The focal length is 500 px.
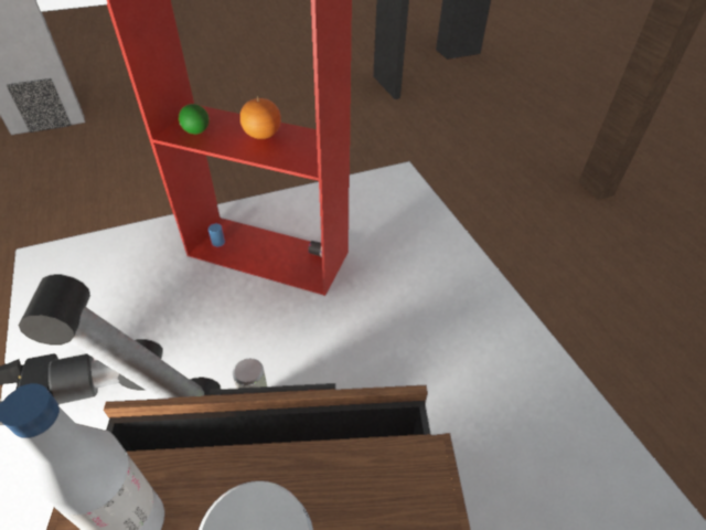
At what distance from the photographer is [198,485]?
1.674 ft

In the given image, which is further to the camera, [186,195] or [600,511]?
[186,195]

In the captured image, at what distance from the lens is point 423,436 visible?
550 millimetres

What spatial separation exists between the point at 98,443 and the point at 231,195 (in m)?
2.055

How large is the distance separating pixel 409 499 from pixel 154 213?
2.037m

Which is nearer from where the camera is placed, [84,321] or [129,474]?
[129,474]

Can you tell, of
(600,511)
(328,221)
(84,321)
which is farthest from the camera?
(328,221)

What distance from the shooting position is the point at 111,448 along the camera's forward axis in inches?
15.21

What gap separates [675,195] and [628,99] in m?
0.633

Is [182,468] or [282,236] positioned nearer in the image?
[182,468]

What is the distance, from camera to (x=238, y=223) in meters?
1.287

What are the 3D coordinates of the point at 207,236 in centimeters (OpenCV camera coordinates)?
(-36.5, -7.1, 125.1)

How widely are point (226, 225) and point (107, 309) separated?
0.348 metres

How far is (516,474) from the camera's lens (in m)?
0.855

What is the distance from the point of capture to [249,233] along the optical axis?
4.139 feet

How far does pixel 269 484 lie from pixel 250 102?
75.4 cm

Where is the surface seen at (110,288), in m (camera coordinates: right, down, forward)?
(-0.551, 0.054, 1.133)

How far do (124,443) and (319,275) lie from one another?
620 millimetres

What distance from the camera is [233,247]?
122.4 centimetres

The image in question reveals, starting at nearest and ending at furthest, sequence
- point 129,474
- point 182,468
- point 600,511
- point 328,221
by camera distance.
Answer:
point 129,474 → point 182,468 → point 600,511 → point 328,221

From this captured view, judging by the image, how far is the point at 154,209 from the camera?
89.18 inches

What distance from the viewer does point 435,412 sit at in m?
0.933

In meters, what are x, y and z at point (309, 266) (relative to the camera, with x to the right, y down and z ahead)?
(-0.104, 0.004, 1.184)
